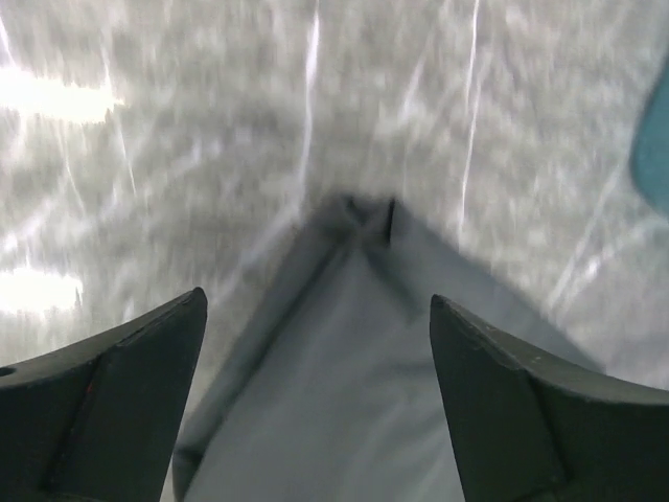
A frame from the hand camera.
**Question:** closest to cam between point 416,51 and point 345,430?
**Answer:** Point 416,51, I think.

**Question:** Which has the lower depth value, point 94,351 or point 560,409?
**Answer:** Point 560,409, by the look of it.

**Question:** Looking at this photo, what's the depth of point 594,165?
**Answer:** The depth is 30.2 centimetres.

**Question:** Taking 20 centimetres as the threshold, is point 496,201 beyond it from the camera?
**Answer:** yep

